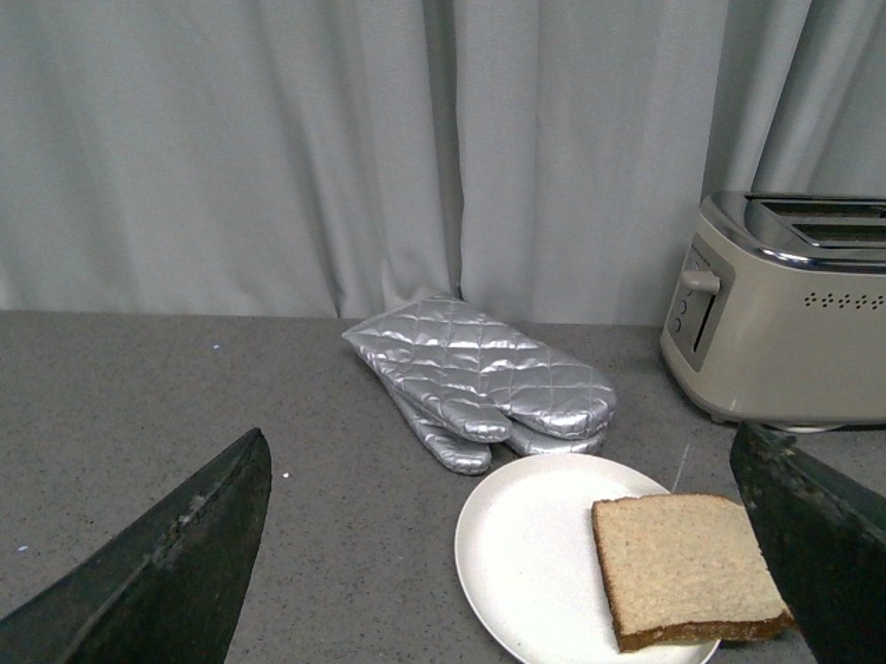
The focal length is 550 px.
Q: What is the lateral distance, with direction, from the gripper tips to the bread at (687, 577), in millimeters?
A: right: 157
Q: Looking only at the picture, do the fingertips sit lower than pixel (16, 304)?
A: yes
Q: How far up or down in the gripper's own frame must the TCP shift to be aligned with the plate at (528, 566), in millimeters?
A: down: 277
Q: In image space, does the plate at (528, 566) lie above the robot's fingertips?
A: no
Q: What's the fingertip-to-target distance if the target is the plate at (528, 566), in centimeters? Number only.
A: 33.9
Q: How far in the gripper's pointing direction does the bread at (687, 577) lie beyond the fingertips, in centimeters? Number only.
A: 16.3
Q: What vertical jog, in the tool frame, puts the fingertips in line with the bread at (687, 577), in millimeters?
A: down: 260
